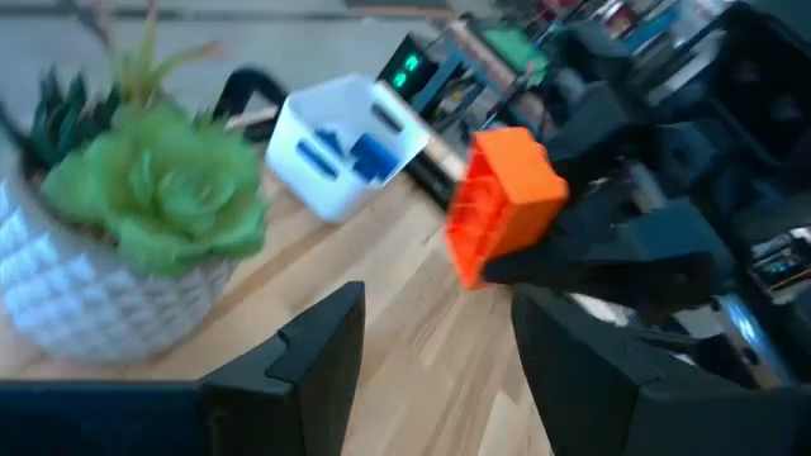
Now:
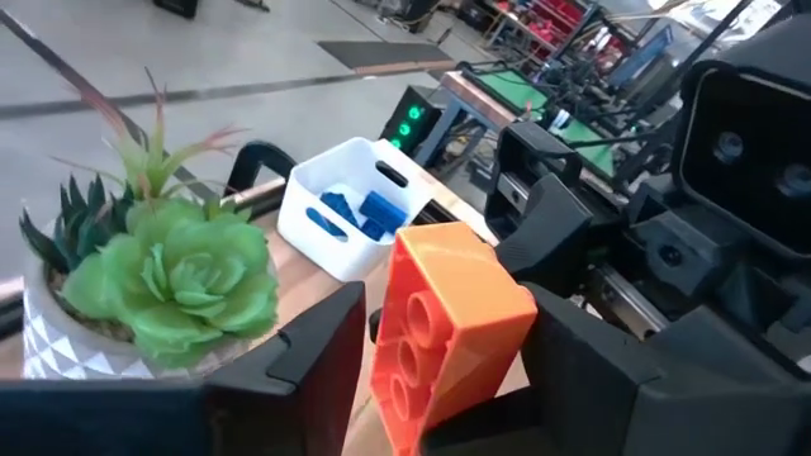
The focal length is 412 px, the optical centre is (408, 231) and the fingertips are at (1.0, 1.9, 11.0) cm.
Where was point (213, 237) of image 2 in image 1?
[205, 151]
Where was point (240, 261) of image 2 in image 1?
[231, 179]
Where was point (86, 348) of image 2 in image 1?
[67, 250]
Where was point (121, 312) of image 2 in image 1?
[105, 215]
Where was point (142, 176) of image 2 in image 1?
[130, 78]
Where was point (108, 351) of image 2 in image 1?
[90, 255]
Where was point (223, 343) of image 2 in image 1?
[211, 260]
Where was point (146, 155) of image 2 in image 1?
[135, 58]
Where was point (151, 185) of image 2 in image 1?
[140, 88]
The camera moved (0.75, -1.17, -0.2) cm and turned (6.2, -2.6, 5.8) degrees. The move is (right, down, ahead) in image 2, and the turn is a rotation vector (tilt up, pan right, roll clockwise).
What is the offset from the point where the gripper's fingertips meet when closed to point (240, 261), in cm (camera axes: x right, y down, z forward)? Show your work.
In image 1: (231, 179)
Lens distortion: small
With the camera's turn undone = (231, 179) rotated by (-6.2, 2.6, -5.8) degrees = (252, 241)
Disparity in y = 241 - 261 = -20 px
Pixels from centre = 241 - 231 = 10 px
Depth = (focal length × move down - pixels from centre × move ahead) / disparity = (412 × (-1.17) - 10 × (-0.2)) / (-20) = (-482.04 - (-2)) / (-20) = -480.04 / (-20) = 24.0 cm
Right of the camera = (x - centre x) × depth / focal length = (240 - 408) × 24.0 / 412 = -9.8 cm
Down from the camera = (y - centre y) × depth / focal length = (261 - 231) × 24.0 / 412 = 1.7 cm
Offset = (right, down, depth) - fingertips = (-9.8, 1.7, 24.0) - (1.0, 1.9, 11.0) = (-10.8, -0.2, 13.0) cm
Between the fingers? no
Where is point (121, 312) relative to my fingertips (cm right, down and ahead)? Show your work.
In image 1: (105, 215)
Lens distortion: small
With the camera's turn undone = (105, 215) rotated by (-6.2, 2.6, -5.8) degrees = (133, 288)
Disparity in y = 288 - 312 = -24 px
Pixels from centre = 288 - 231 = 57 px
Depth = (focal length × move down - pixels from centre × move ahead) / disparity = (412 × (-1.17) - 57 × (-0.2)) / (-24) = (-482.04 - (-11.4)) / (-24) = -470.64 / (-24) = 19.6 cm
Right of the camera ≈ -13.8 cm
Down from the camera ≈ 3.9 cm
Offset = (right, down, depth) - fingertips = (-13.8, 3.9, 19.6) - (1.0, 1.9, 11.0) = (-14.8, 2.0, 8.6) cm
Between the fingers? no
